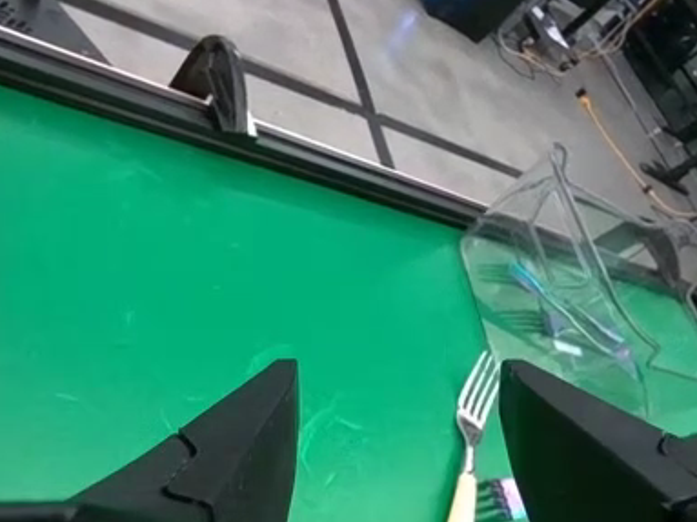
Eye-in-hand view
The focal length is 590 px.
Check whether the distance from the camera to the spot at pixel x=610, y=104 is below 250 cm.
no
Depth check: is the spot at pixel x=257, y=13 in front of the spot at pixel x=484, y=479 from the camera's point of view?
no
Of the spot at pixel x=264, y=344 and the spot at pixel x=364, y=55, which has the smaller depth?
spot at pixel x=264, y=344
